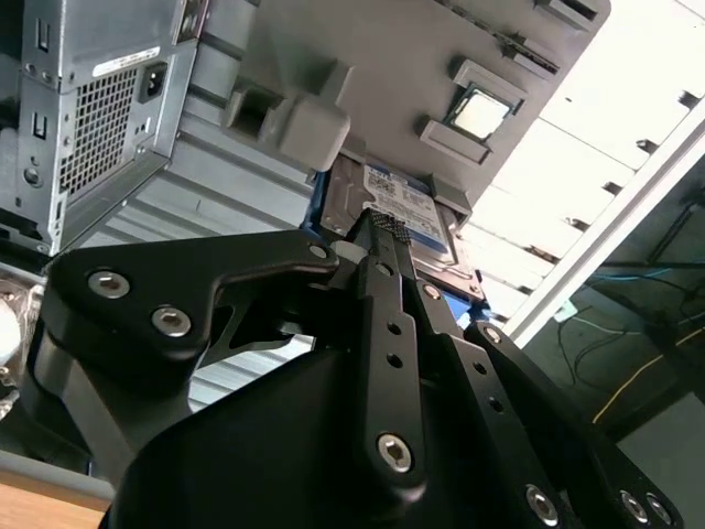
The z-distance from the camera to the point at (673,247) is 1297 millimetres.
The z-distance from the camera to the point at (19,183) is 200 millimetres.
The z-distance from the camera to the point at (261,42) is 315 millimetres.
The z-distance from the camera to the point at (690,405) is 1562 millimetres.
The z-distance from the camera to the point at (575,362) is 1579 millimetres.
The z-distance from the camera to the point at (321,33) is 310 millimetres.
